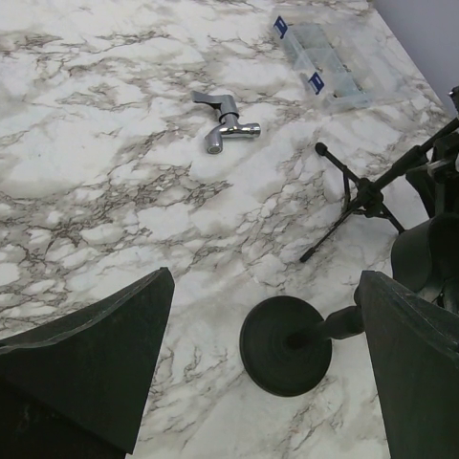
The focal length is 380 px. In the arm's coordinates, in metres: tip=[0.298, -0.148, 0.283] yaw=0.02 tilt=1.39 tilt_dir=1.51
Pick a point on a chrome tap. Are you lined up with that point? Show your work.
Chrome tap: pixel (229, 128)
Spot straight below the gripper: (166, 373)
Gap right in the image ≈ 0.033 m
Gap up in the image ≈ 0.303 m
Image right, in the arm's axes = (cos(yaw), sin(yaw)) = (cos(0.02), sin(0.02)) = (1.000, 0.020)
Image up, in the arm's axes = (-sin(yaw), cos(yaw)) = (-0.020, 1.000)
Move = gap right × image right + gap up × image up = 0.033 × (1.000, 0.020) + 0.303 × (-0.020, 1.000) = (0.027, 0.304) m
Target = tip + move = (0.298, -0.148) + (0.027, 0.304) = (0.325, 0.156) m
Length of the move = √(0.027² + 0.304²) = 0.305 m
Lined up (within 0.02 m)? 0.305 ≥ 0.02, so no
